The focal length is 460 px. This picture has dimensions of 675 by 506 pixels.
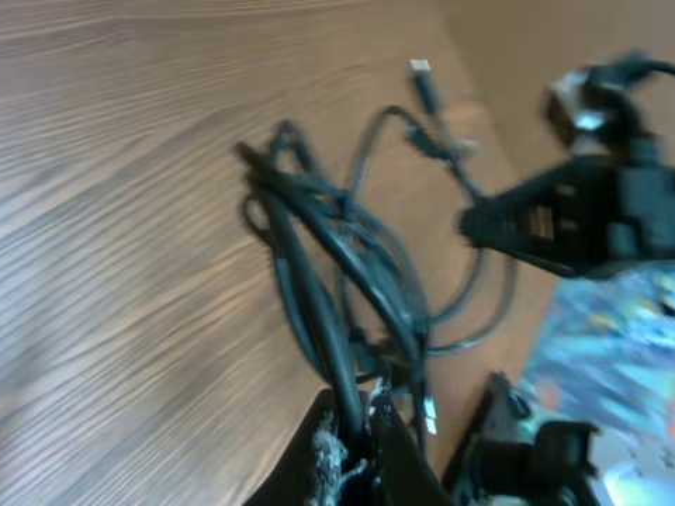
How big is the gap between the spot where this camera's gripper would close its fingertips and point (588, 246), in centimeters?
20.3

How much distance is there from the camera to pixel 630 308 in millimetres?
951

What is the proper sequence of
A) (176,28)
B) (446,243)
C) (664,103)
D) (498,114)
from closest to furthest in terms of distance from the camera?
(176,28)
(446,243)
(664,103)
(498,114)

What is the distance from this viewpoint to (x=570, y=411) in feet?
3.75

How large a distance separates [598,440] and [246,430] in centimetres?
34.5

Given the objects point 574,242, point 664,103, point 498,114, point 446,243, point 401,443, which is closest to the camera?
point 401,443

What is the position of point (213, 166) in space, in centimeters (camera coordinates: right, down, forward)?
(-11.6, -8.1, 43.6)

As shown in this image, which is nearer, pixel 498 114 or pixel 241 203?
pixel 241 203

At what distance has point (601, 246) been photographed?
0.24m

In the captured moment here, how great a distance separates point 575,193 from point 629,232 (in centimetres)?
3.8

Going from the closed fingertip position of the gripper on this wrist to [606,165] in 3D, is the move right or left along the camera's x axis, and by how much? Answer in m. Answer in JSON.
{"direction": "right", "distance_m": 0.145}

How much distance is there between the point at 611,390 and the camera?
3.449 feet

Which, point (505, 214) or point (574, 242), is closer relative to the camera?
point (574, 242)

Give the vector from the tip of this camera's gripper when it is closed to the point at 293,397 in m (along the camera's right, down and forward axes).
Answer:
(-0.045, 0.102, 0.339)

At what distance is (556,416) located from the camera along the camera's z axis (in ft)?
3.86

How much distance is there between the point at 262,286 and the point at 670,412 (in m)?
1.05

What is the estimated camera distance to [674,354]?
93.7 cm

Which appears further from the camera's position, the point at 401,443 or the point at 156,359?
the point at 156,359

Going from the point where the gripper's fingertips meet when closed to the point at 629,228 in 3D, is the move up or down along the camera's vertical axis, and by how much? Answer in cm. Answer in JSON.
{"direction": "up", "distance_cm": 4.6}

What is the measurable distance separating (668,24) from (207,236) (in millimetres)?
782

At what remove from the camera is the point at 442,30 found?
33.51 inches

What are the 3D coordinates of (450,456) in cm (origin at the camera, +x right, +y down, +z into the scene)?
(14.2, 25.5, 56.5)

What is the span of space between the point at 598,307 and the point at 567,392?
270 mm

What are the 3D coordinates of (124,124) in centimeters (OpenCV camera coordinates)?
(-17.7, -10.7, 38.8)

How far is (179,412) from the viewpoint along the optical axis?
360 mm

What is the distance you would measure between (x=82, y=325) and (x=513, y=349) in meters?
0.63

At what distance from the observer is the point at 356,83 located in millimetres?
623
